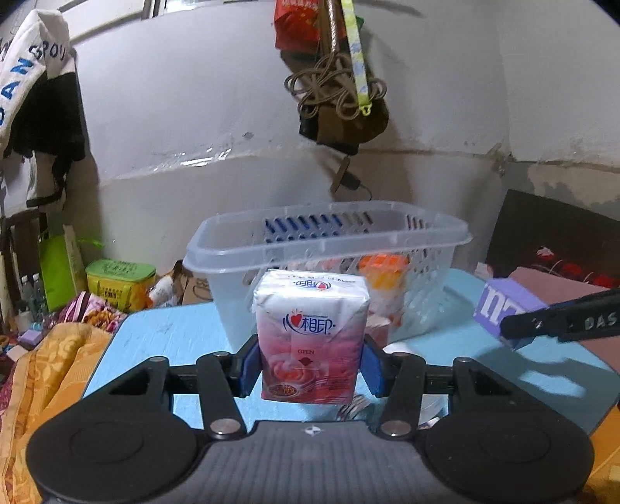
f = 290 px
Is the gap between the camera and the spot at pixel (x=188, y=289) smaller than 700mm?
no
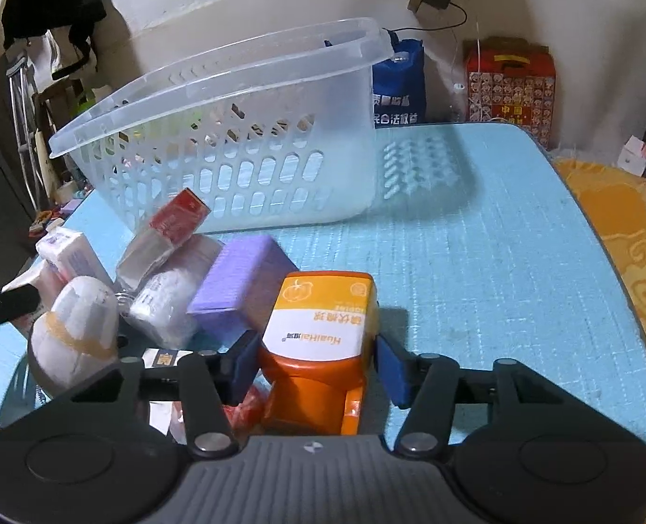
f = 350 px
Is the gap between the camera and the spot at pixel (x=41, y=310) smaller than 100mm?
no
